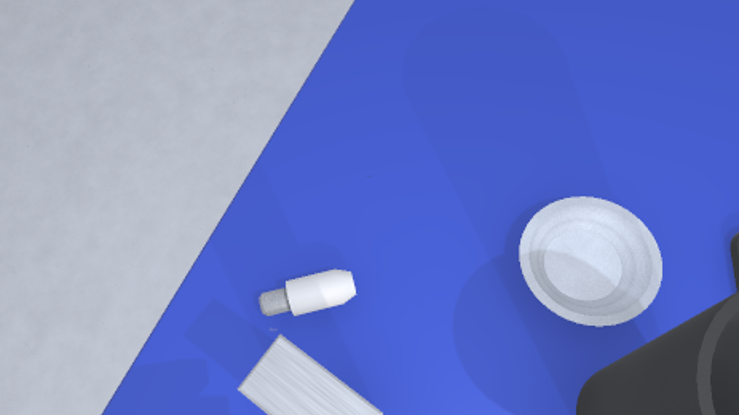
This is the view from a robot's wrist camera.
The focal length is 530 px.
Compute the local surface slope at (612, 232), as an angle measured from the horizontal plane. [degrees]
42
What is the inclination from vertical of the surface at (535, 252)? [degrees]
49
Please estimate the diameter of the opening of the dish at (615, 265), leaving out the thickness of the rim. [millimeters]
53
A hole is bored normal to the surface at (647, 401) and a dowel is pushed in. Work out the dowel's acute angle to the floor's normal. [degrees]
85
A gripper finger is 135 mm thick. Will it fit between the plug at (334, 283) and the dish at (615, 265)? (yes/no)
No
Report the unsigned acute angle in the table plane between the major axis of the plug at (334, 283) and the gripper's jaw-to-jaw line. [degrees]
12
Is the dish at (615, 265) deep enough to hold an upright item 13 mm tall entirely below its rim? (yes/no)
No
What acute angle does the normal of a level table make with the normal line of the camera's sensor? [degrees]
24
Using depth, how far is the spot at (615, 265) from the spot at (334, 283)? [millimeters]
131
